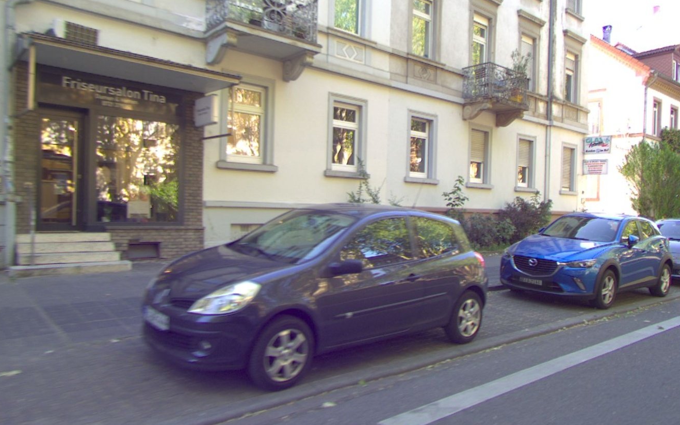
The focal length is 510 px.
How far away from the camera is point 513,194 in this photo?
1812 cm

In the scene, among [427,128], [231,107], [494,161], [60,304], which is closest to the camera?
[60,304]

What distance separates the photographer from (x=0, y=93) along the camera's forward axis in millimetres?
8048

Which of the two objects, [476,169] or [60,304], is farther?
[476,169]

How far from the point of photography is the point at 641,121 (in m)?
25.9

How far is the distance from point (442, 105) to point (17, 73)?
1105 centimetres

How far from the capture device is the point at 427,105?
1504cm

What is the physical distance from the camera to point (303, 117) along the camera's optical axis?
12.1 m

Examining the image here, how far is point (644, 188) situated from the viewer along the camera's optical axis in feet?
83.6

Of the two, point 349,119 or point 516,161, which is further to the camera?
point 516,161

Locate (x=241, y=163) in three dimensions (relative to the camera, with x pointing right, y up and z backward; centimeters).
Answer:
(-212, 101, -1100)

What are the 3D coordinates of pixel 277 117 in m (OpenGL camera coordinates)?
(-1.41, 2.07, -11.62)

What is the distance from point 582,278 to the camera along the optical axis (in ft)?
26.6

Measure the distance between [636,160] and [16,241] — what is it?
26.9 m

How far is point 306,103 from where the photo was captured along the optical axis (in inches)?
479

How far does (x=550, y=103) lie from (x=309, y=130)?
1159cm

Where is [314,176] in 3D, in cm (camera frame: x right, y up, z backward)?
(-62, 85, -1243)

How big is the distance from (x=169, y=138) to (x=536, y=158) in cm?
1375

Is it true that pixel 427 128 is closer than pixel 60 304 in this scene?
No

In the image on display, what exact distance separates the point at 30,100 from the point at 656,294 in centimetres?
1113

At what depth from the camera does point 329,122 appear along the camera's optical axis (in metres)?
12.6

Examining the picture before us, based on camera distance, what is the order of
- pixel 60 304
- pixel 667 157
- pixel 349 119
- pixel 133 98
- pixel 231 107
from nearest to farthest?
pixel 60 304
pixel 133 98
pixel 231 107
pixel 349 119
pixel 667 157

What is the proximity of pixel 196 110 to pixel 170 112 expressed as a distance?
0.52 meters
